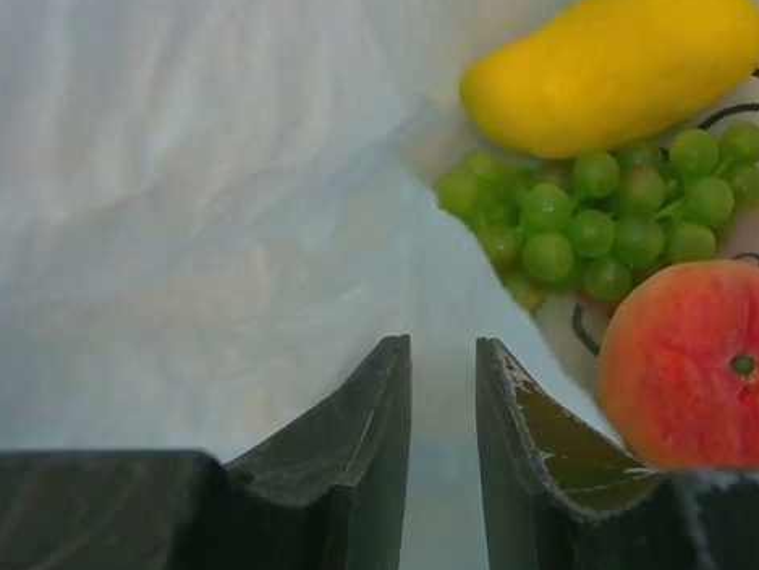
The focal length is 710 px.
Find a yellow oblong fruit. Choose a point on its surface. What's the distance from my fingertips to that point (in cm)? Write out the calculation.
Where the fingertips would meet: pixel (442, 359), depth ≈ 14.8 cm
Yellow oblong fruit: pixel (619, 63), depth ≈ 27.2 cm
Ahead = object depth − fingertip depth = 27.2 − 14.8 = 12.4 cm
Right of the fingertips ≈ 6.7 cm
Down from the fingertips ≈ -9.2 cm
Straight-line distance = √(ahead² + right² + down²) = √(12.4² + 6.7² + (-9.2)²) = 16.8 cm
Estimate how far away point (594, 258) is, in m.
0.267
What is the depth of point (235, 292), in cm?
32.1
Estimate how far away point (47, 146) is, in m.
0.334
